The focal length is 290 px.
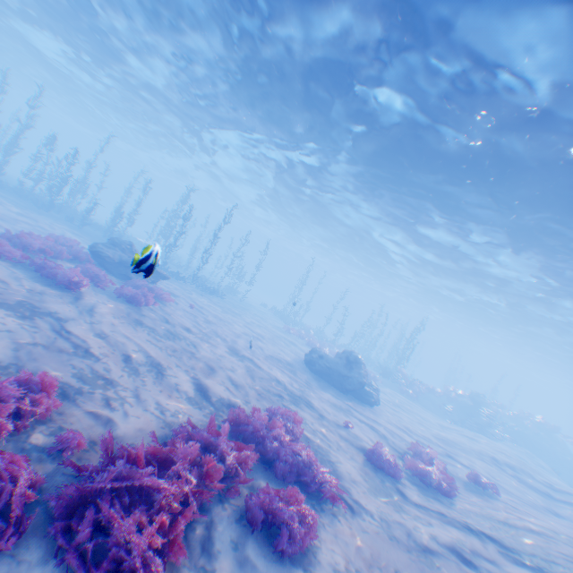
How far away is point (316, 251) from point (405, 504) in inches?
1913

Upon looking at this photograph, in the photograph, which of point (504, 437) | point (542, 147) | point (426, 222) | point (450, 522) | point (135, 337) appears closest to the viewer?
point (450, 522)

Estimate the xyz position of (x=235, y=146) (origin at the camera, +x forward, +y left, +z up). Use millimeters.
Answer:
(25609, 4602, 12525)

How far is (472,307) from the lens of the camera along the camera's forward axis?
36125mm

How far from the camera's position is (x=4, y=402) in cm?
407

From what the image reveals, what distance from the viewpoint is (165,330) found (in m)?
11.2

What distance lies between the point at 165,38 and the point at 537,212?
21.6m

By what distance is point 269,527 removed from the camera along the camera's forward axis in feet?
15.2

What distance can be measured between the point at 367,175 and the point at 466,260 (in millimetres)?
11803

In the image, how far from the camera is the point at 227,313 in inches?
834

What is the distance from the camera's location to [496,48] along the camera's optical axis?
8320 millimetres

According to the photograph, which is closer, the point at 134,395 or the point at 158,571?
the point at 158,571

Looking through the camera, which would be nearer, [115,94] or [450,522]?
[450,522]

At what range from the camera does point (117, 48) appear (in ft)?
64.6

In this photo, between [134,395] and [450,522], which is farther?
[450,522]

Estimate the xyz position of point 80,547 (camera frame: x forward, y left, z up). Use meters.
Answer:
(3.24, 2.33, -2.95)

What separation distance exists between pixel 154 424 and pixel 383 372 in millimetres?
27421

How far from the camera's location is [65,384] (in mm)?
5582

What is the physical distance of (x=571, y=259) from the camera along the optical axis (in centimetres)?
1605

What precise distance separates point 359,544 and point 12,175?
49.8 m

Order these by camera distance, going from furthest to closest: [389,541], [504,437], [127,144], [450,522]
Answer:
[127,144]
[504,437]
[450,522]
[389,541]

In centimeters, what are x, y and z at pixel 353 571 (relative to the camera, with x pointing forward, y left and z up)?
(483, -112, -481)

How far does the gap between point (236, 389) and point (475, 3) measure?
12868 millimetres
